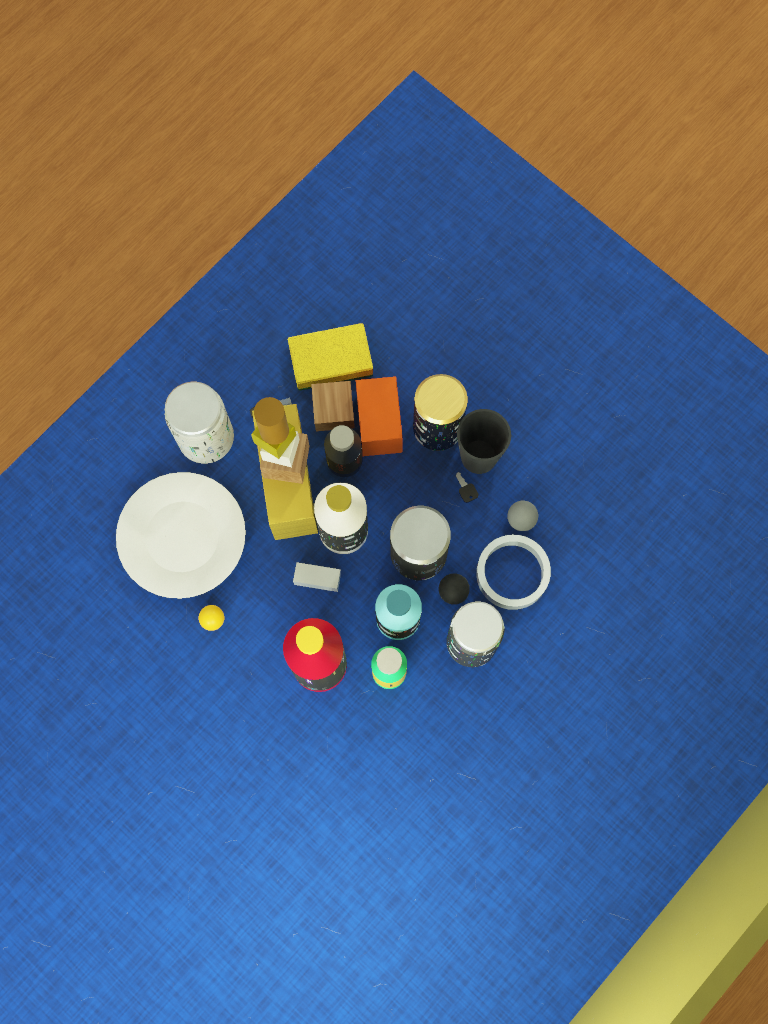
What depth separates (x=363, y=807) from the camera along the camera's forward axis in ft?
5.316

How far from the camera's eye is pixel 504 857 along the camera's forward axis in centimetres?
160.5

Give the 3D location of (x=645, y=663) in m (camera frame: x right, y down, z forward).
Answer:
(0.333, 0.193, 1.662)

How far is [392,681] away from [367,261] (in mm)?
594

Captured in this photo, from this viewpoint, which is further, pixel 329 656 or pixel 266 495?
pixel 266 495

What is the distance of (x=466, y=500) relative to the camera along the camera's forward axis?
1.712 m

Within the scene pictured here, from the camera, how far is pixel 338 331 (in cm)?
174.2

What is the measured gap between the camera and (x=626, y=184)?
8.398ft

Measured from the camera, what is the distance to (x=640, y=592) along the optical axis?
1.684 metres

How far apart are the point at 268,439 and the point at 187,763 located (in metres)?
0.437

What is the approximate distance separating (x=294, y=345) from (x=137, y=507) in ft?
0.979

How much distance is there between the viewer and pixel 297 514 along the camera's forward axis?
1.620 m

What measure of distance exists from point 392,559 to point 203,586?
0.805 ft

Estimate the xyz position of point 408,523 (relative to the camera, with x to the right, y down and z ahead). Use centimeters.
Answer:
(3.0, 1.4, 159.5)

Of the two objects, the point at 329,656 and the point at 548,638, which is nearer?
the point at 329,656

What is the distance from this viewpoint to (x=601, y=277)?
5.877 ft

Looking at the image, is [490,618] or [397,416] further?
[397,416]
